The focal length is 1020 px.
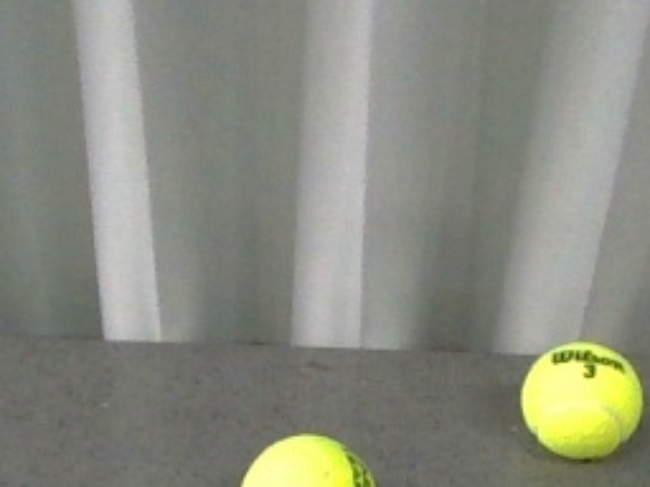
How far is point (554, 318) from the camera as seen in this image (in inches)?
27.72

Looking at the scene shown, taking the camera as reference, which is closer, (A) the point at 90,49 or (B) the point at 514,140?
(A) the point at 90,49

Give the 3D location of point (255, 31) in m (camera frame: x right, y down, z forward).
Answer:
(-0.042, -0.126, 0.638)

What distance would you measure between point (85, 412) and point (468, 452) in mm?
234

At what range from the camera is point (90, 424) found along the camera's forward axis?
23.61 inches

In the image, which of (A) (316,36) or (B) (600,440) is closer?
(B) (600,440)

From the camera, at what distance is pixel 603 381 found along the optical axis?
57.0 centimetres

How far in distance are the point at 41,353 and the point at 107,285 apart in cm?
6.4

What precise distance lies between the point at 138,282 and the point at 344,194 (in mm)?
150

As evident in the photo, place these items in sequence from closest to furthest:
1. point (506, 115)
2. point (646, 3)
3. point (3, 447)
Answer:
1. point (3, 447)
2. point (646, 3)
3. point (506, 115)

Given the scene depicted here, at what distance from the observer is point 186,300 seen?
694 millimetres

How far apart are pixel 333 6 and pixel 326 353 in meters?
0.229

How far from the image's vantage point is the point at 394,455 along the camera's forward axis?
0.591 meters

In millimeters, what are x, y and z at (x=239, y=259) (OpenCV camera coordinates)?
(-59, 13, 707)

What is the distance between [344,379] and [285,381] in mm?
39

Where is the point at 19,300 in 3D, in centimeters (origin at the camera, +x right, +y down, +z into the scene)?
(-21.8, 4.1, 72.1)

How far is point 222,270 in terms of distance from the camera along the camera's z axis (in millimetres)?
703

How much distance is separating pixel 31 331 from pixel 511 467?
36.1 centimetres

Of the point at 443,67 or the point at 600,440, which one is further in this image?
the point at 443,67

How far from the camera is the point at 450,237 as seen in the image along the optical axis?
2.290 ft

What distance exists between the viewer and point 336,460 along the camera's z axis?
1.566 ft

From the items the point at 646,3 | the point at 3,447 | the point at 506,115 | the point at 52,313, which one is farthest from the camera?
the point at 52,313

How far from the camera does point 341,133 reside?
64.1cm
